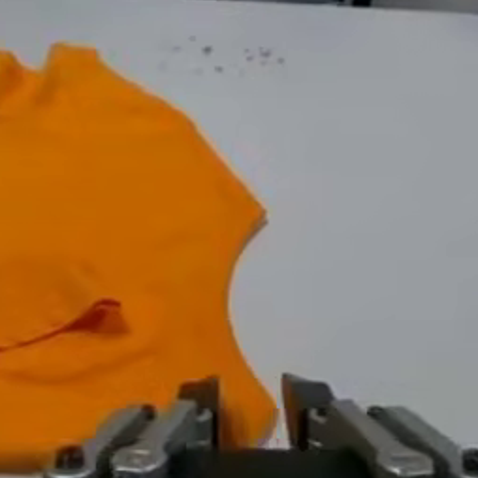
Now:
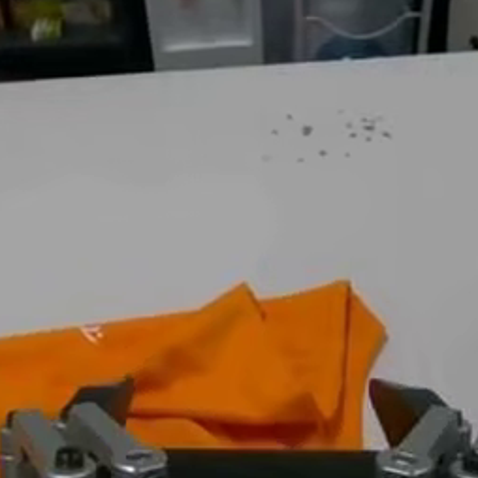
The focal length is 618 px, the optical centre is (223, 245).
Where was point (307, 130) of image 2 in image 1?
[207, 50]
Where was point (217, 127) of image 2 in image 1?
[122, 40]
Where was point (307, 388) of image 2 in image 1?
[171, 236]
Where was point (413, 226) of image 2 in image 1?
[291, 131]
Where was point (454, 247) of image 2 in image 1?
[325, 149]
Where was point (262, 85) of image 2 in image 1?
[172, 13]
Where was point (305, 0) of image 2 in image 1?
out of view
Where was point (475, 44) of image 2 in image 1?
hidden
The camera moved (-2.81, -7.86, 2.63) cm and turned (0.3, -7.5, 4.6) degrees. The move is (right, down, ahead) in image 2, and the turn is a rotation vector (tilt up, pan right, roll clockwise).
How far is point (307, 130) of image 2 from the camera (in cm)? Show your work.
Match in image 1: (207, 50)
Lens distortion: small
Without the rotation = (207, 50) rotated by (-0.3, 7.5, -4.6) degrees = (272, 52)
Parallax in y = 52 - 130 = -78 px
Pixels from centre = 52 - 245 = -193 px
Depth = (focal length * move down - pixels from centre * move ahead) / parallax = (618 * (-7.86) - (-193) * 2.63) / (-78) = (-4857.48 - (-507.59)) / (-78) = -4349.89 / (-78) = 55.8 cm
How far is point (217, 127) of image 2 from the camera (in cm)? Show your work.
Match in image 1: (122, 40)
Lens distortion: small
Without the rotation = (122, 40) rotated by (-0.3, 7.5, -4.6) degrees = (188, 52)
Parallax in y = 52 - 127 = -75 px
Pixels from centre = 52 - 245 = -193 px
Depth = (focal length * move down - pixels from centre * move ahead) / parallax = (618 * (-7.86) - (-193) * 2.63) / (-75) = (-4857.48 - (-507.59)) / (-75) = -4349.89 / (-75) = 58.0 cm
